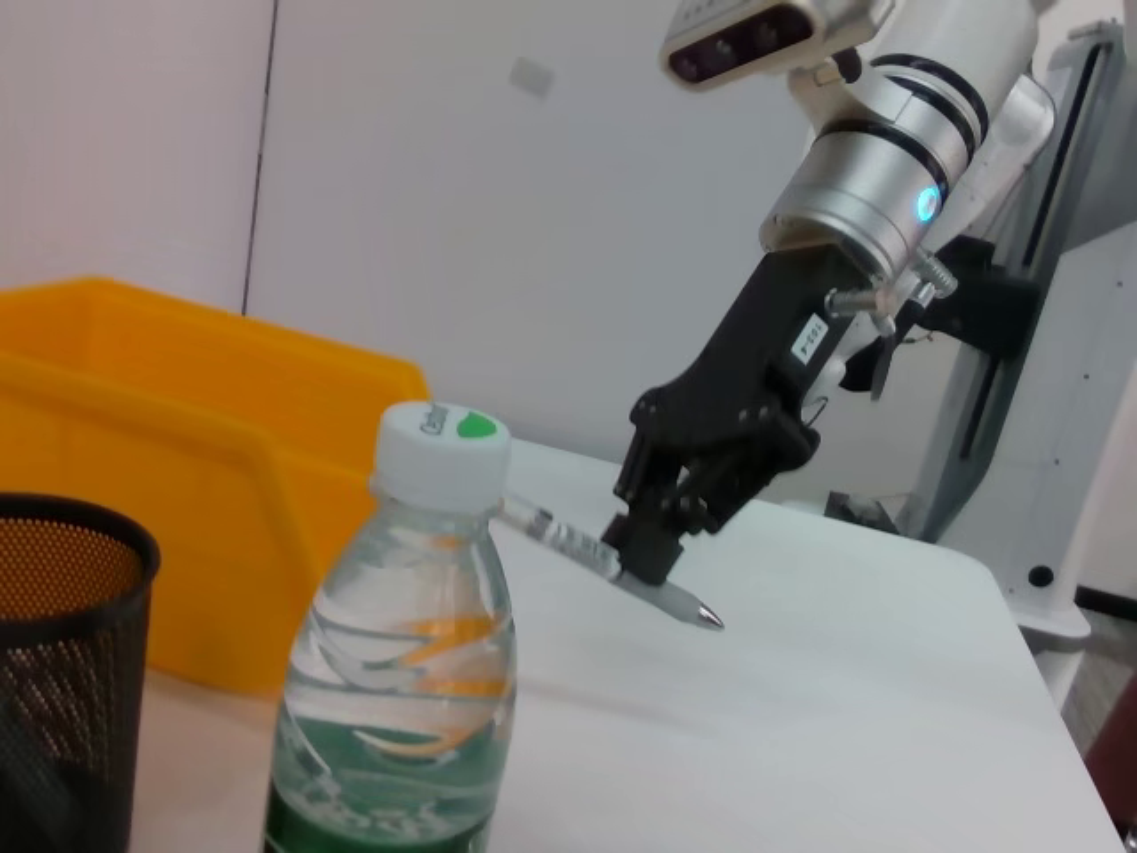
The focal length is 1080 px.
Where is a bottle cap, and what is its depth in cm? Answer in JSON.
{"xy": [439, 454], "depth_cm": 24.0}
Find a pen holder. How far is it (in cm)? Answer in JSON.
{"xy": [77, 560], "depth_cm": 35.1}
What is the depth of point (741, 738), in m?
0.491
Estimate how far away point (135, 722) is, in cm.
33.7
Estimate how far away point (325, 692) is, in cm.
25.4
